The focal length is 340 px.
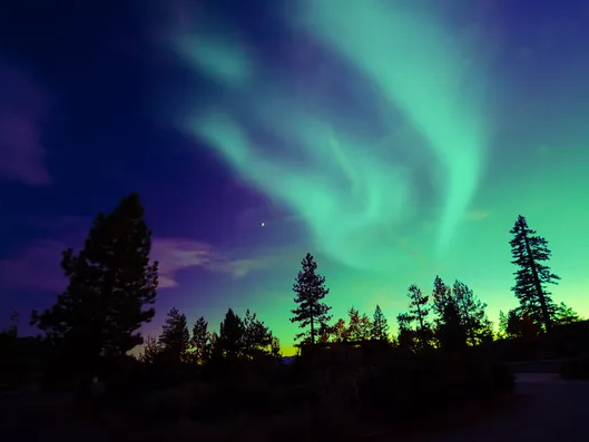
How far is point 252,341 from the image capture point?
138 ft

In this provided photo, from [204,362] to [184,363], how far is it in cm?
164

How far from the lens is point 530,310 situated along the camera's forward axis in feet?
158

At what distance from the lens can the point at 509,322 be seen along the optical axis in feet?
213

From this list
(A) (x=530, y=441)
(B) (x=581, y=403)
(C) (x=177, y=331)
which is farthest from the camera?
(C) (x=177, y=331)

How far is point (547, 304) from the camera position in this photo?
46.9 m

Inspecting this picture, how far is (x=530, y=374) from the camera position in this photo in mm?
26094

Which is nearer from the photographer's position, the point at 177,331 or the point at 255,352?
the point at 255,352

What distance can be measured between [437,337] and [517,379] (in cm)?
1364

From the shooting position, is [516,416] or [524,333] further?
[524,333]

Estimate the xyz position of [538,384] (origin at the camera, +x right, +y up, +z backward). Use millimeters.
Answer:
(12647, -8508, -17626)

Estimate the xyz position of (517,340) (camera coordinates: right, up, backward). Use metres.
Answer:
(26.56, -14.25, -40.58)

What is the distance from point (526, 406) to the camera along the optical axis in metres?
11.3

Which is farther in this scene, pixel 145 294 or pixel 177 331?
pixel 177 331

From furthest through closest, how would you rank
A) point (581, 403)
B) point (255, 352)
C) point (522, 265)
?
point (522, 265)
point (255, 352)
point (581, 403)

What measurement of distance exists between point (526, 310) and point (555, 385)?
128 feet

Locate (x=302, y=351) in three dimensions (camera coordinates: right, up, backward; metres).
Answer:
(0.42, -7.18, -18.90)

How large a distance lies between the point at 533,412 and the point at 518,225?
47.4m

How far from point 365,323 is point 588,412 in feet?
225

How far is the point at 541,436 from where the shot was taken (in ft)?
25.5

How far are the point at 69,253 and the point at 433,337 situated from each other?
34.8 meters

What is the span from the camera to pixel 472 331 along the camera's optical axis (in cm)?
5296

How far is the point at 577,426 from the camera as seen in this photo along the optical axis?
27.3 feet
